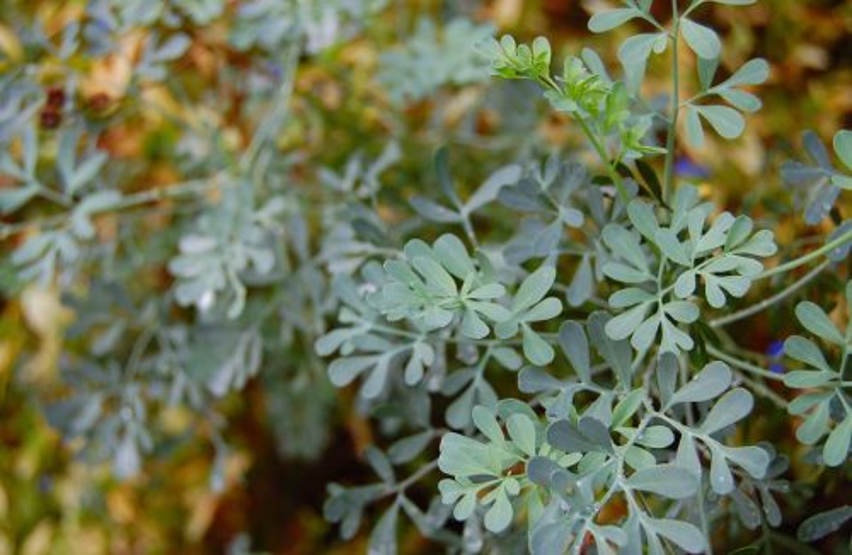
**Question:** Need to know how long the rosette of leaves @ (580,94) is before moving on. Use inches. Roughly is fine.
**Answer:** 2 inches

**Question:** Depth estimate for the rosette of leaves @ (580,94), please. Use inches. Roughly is fine.
**Answer:** 15 inches

